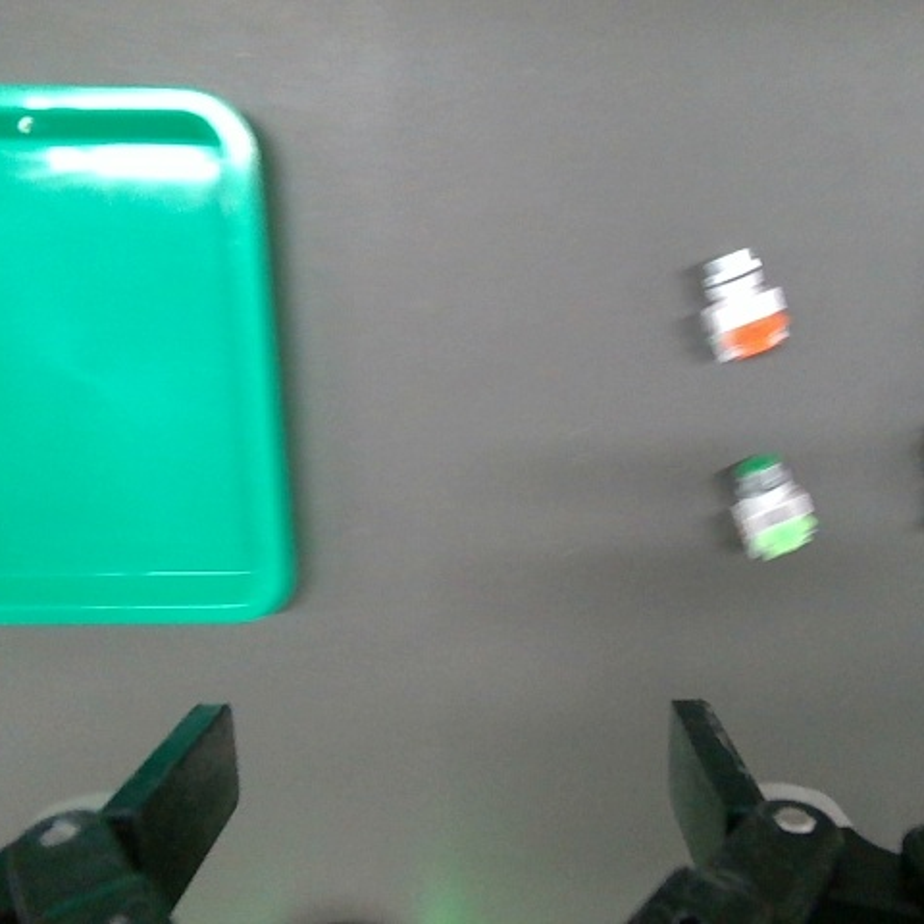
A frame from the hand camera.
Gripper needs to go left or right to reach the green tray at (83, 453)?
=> left
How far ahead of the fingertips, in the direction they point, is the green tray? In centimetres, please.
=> 33.8
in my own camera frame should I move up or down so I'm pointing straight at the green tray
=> up
